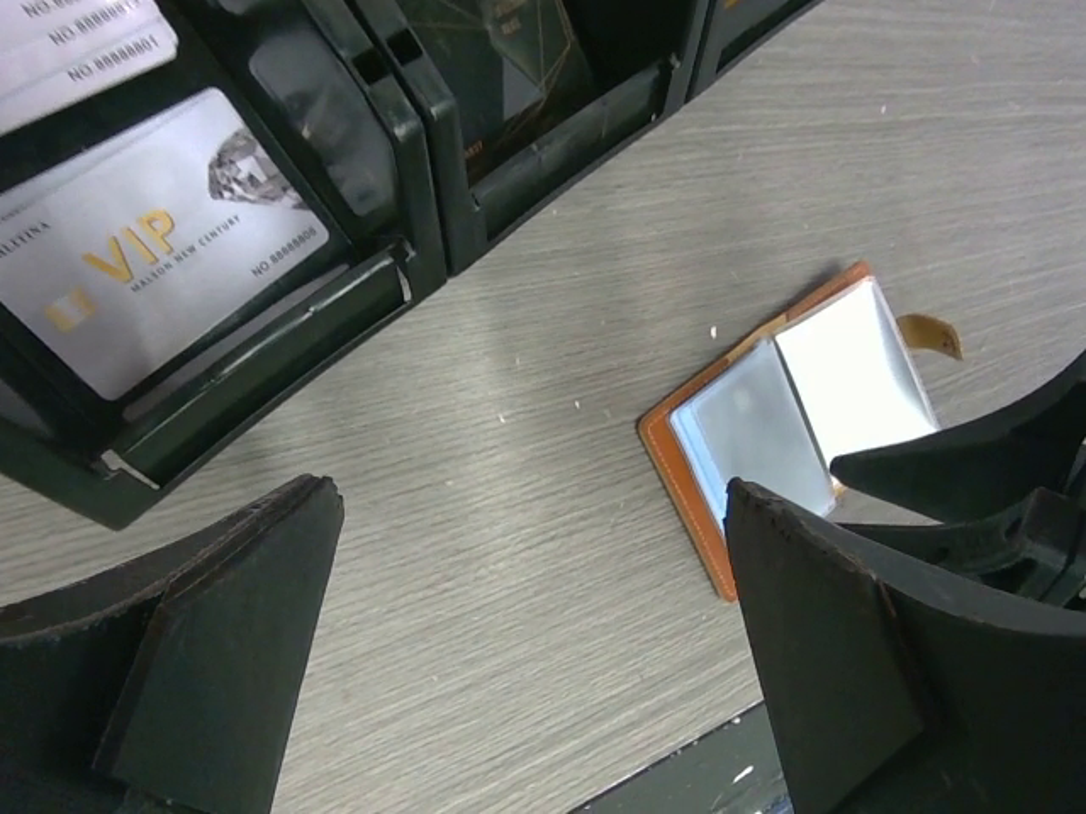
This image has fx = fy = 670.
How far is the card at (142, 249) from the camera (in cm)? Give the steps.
Real span ≈ 8.5 cm
Opposite edges: (34, 331), (267, 156)
Apparent span = √((267 - 34)² + (331 - 156)²) = 291 px
Distance from the camera = focal length · real span / apparent span = 670 · 8.5 / 291 = 19.6 cm
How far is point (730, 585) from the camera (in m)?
0.316
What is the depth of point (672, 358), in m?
0.299
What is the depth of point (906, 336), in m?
0.357
